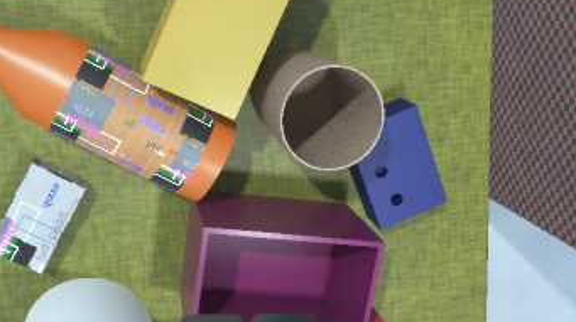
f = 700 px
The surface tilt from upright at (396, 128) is 90 degrees.
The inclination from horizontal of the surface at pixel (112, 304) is 89 degrees.
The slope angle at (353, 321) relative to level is 90 degrees.
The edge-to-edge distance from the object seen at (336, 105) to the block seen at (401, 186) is 0.6 centimeters.
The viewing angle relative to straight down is 19 degrees.
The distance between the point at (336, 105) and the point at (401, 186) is 7.1 centimeters.
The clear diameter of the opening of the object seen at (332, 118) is 5.8 centimeters.
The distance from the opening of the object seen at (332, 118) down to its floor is 9.1 centimeters.
